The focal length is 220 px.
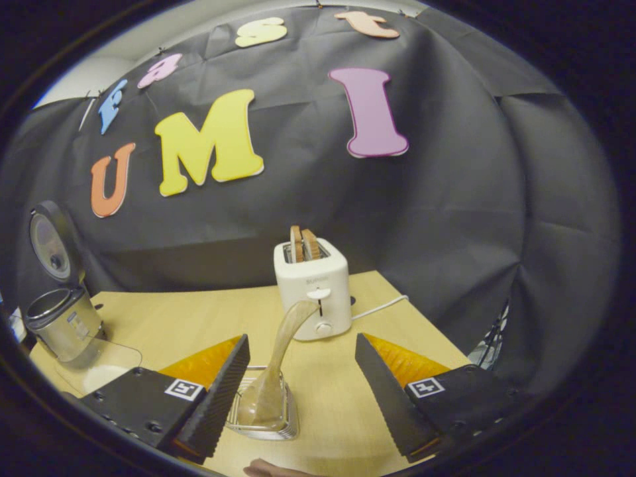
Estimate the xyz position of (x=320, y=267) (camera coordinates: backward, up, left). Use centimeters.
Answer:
(-32.1, -4.8, -0.5)

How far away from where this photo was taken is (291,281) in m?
0.309

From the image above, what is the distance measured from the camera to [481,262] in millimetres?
470

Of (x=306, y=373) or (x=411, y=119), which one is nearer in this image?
(x=306, y=373)

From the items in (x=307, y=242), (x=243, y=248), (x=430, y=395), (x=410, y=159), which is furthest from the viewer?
(x=243, y=248)

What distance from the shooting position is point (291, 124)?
0.451m

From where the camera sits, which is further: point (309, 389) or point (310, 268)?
point (310, 268)

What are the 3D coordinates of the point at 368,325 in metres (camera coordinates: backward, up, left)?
(-0.371, -0.182, -0.099)

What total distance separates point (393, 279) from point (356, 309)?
0.193 meters

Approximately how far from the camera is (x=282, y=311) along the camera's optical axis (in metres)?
0.449

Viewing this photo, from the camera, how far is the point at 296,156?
1.534 ft

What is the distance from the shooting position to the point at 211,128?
465 millimetres

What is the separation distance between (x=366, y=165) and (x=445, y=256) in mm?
332

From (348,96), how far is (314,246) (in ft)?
1.339

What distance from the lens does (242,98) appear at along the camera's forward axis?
17.39 inches

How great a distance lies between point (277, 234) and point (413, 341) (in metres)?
0.401

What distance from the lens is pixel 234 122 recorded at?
459 millimetres
